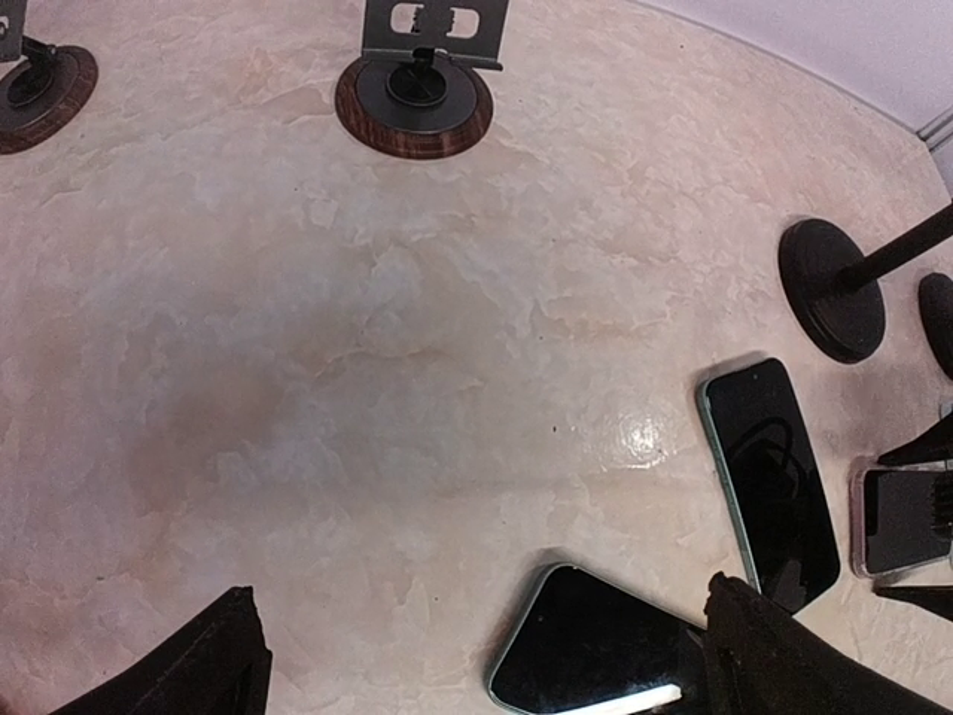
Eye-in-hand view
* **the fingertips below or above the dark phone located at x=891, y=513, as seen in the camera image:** Below.
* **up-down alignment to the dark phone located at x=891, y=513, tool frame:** Down 0.127 m.
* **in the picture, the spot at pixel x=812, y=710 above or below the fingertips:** Below.
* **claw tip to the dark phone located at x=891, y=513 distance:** 0.336 m.
